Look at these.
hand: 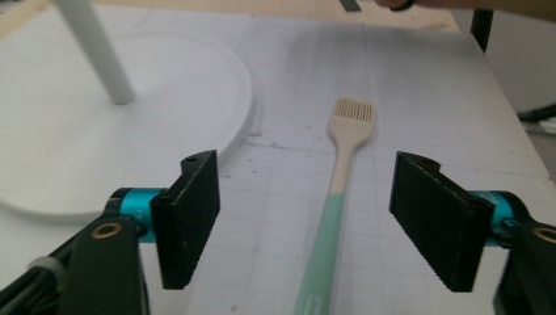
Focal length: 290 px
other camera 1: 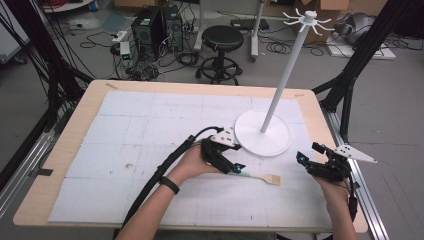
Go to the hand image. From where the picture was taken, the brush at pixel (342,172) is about 19.1 cm away.
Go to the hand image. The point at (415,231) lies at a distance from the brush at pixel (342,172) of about 10.1 cm.
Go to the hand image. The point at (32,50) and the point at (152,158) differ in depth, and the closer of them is the point at (152,158).
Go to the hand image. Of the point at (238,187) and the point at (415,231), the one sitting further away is the point at (238,187).
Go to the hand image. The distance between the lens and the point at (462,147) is 20.8 cm.
